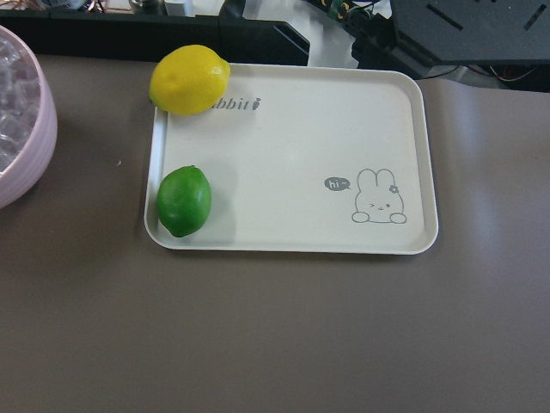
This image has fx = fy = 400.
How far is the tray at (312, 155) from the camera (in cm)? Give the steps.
Real size ~ 30.8 cm
Edge pixels: (151, 155), (430, 161)
Apparent size = sqrt((430 - 151)**2 + (161 - 155)**2) = 279 px
Distance from the camera = focal length * real size / apparent size = 400 * 30.8 / 279 = 44.2 cm
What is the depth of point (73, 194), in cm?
42.3
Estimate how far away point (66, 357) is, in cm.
37.7
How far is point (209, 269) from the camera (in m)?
0.408
